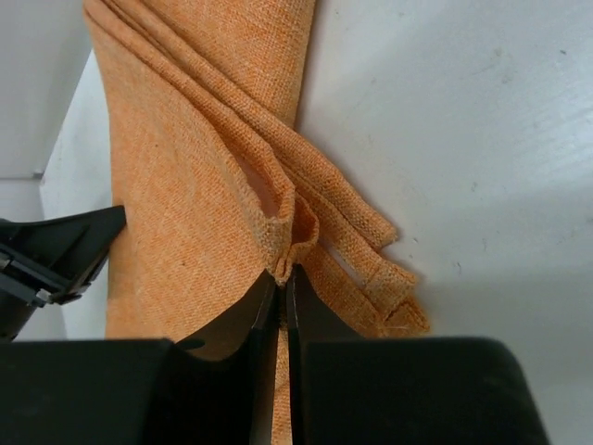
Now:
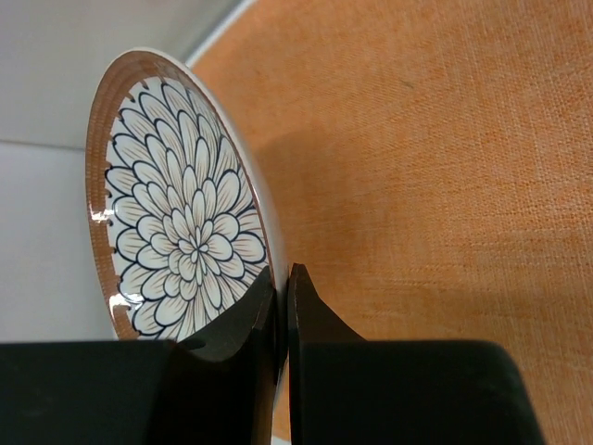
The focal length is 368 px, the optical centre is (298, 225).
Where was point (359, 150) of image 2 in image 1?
hidden
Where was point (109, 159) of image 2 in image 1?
out of view
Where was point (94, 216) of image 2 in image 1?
out of view
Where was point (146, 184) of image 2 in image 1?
out of view
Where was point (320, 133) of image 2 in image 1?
hidden
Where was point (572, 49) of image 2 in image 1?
out of view
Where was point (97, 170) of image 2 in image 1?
out of view
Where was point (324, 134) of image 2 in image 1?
hidden
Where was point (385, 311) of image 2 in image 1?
hidden
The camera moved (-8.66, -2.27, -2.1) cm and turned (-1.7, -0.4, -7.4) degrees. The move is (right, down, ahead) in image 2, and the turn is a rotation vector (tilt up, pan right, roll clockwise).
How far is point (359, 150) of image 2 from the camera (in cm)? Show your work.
Same point in image 1: hidden, so can't triangulate
Estimated depth ≈ 24.2 cm
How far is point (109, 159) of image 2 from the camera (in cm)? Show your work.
Same point in image 1: out of view, so can't triangulate
Estimated depth ≈ 23.7 cm
